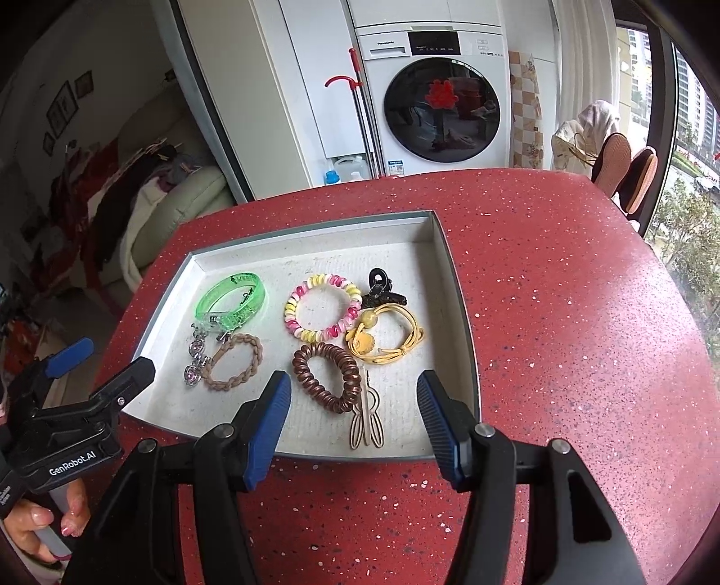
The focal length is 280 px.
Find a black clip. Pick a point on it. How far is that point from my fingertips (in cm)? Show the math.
Where the fingertips would meet: pixel (354, 383), depth: about 12.9 cm
Black clip: pixel (383, 290), depth: about 21.3 cm
Forward = object depth - fingertip depth = 21.3 - 12.9 = 8.4 cm
Right of the fingertips: about 2.2 cm
Down from the fingertips: about -4.9 cm
Total distance = sqrt(forward^2 + right^2 + down^2) = sqrt(8.4^2 + 2.2^2 + (-4.9)^2) = 10.0 cm
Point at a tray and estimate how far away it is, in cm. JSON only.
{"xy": [455, 288], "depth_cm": 18.7}
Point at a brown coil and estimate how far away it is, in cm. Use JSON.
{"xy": [329, 378], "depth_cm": 19.5}
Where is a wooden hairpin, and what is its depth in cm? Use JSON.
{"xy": [367, 423], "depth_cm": 16.6}
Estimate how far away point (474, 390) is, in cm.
13.7
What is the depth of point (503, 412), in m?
0.153
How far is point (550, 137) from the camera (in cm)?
88.3
